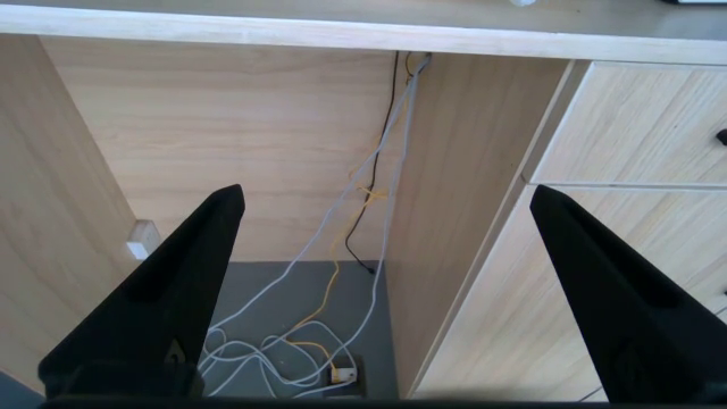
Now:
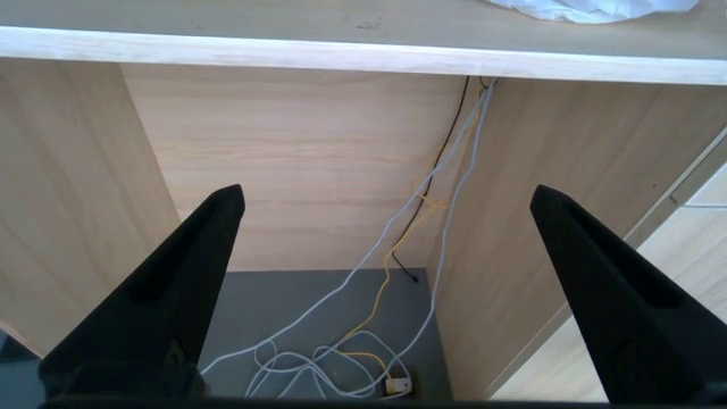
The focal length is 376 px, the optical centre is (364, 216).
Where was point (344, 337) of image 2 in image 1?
[294, 327]
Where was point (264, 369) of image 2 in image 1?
[211, 357]
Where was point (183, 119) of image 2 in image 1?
[120, 108]
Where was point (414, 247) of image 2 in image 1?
[366, 239]
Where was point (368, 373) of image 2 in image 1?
[314, 362]
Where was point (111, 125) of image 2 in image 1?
[38, 111]
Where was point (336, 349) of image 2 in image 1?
[285, 338]
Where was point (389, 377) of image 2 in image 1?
[333, 367]
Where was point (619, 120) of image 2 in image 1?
[492, 101]
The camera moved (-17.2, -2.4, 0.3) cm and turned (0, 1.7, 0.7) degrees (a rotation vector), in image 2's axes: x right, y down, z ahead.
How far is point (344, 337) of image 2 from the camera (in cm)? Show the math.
Same point in image 1: (294, 327)
Lens distortion: small
Corrected for the turn = (294, 327) rotated by (0, -1.7, -0.7) degrees = (284, 329)
Shift in x = 284 - 344 = -60 px
Pixels from centre = 284 - 364 = -80 px
Depth = (focal length * move right - pixels from centre * move ahead) / shift = (376 * (-17.2) - (-80) * 0.3) / (-60) = (-6467.2 - (-24)) / (-60) = -6443.2 / (-60) = 107.4 cm
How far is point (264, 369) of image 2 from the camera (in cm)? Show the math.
Same point in image 1: (211, 357)
Lens distortion: small
Corrected for the turn = (211, 357) rotated by (0, -1.7, -0.7) degrees = (200, 361)
Shift in x = 200 - 264 = -64 px
Pixels from centre = 200 - 364 = -164 px
Depth = (focal length * move right - pixels from centre * move ahead) / shift = (376 * (-17.2) - (-164) * 0.3) / (-64) = (-6467.2 - (-49.2)) / (-64) = -6418 / (-64) = 100.3 cm
